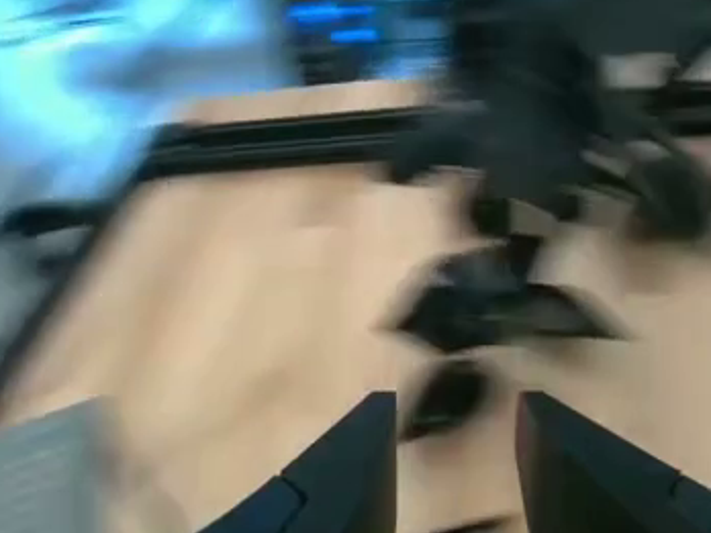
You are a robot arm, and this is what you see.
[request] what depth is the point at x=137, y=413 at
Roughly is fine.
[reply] roughly 19 in
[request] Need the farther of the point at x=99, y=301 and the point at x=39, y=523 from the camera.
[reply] the point at x=99, y=301
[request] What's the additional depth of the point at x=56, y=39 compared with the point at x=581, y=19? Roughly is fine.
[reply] roughly 152 in
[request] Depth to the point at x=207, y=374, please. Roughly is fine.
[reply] roughly 19 in
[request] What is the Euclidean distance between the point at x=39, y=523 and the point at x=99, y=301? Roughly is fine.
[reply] roughly 14 in
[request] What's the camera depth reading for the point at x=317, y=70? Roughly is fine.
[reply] roughly 97 in
